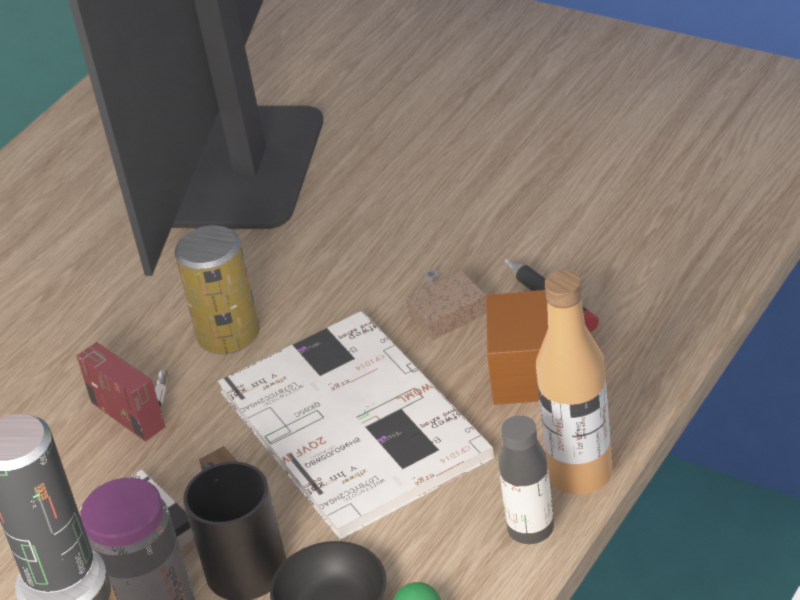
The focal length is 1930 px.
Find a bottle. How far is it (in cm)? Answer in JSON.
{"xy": [525, 482], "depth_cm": 167.4}
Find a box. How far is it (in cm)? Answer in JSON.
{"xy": [121, 391], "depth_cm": 185.9}
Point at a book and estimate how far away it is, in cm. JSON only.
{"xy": [354, 423], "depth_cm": 184.9}
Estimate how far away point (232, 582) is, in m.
1.703
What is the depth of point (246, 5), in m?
2.219
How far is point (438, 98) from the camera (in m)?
2.263
